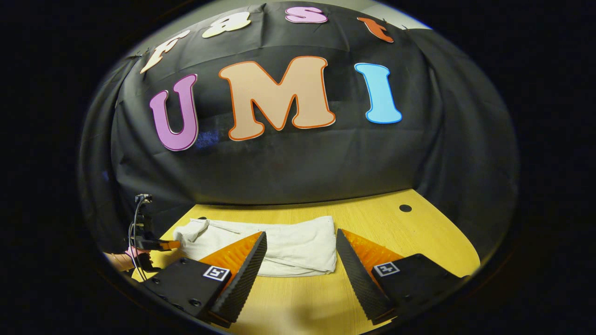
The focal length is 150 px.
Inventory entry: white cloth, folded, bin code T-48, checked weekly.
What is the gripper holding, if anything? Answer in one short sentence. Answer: The gripper isn't holding anything.
From the surface at column 308, row 146, how far is the surface at column 298, row 151? A rough figure will do. Reply in plain English. Answer: Just about 0.04 meters.
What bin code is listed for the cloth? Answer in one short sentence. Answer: The cloth's bin code is T-48.
How far off is the surface at column 278, row 136 from whoever took this picture? A rough figure will do. Reply in plain English. Answer: It's about 0.49 meters away.
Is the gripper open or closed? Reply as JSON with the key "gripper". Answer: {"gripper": "open"}
What distance separates the spot at column 298, row 242 from the camera? A rough figure will do. Reply in plain English. Answer: Roughly 0.39 meters from the viewpoint.
What's the as-the-crow-flies distance from the surface at column 287, row 160 to the spot at column 298, row 242? A rough figure will do. Reply in plain English. Answer: That's roughly 0.32 meters.
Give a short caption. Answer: Robot gripper facing a folded white cloth
